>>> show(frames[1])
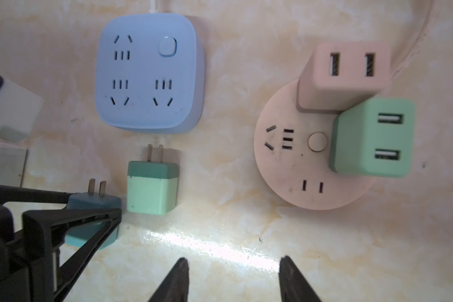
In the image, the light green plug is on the left.
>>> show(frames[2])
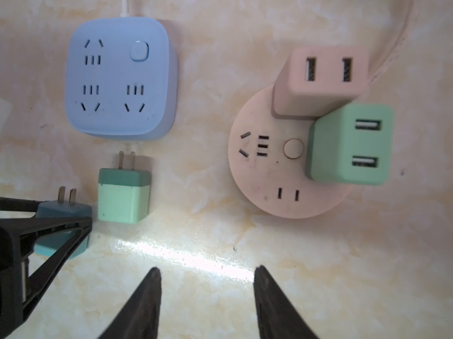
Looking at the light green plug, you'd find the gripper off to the right in this shot.
